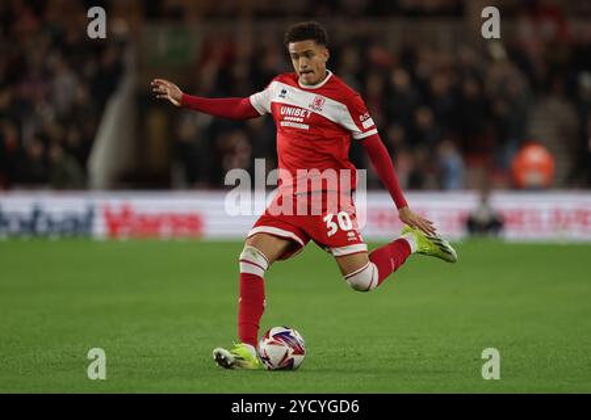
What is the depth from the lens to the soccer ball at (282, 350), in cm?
927.3
